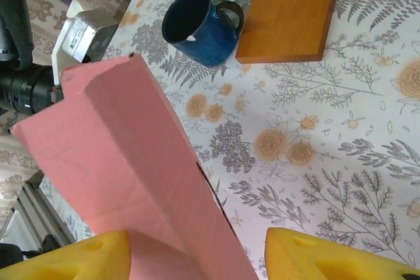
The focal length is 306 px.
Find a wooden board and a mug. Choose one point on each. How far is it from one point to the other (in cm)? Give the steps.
Wooden board: pixel (293, 2), depth ≈ 40.7 cm
Mug: pixel (199, 29), depth ≈ 40.8 cm
Difference in the image plane ≈ 13.1 cm
Depth difference = 40.8 - 40.7 = 0.1 cm
Straight-line distance = √(difference in the image plane² + depth difference²) = √(13.1² + 0.1²) = 13.1 cm
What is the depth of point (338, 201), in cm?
31.3
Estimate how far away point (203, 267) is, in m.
0.10
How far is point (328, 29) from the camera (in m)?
0.38
